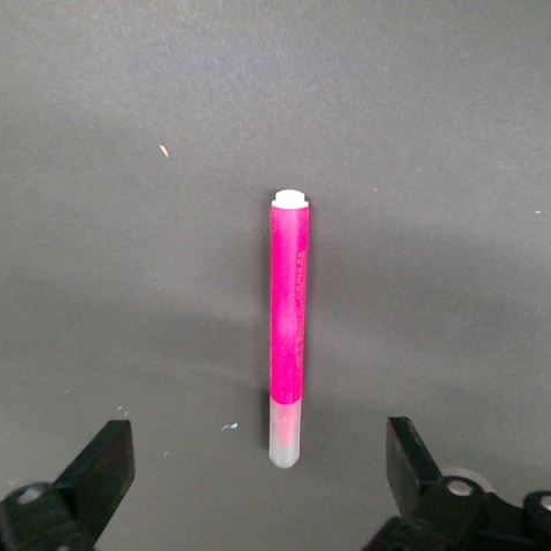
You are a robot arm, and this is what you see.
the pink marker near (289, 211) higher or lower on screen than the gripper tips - higher
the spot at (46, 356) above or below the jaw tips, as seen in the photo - above
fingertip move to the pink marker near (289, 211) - 0.010 m right, then 0.088 m up, then 0.026 m forward
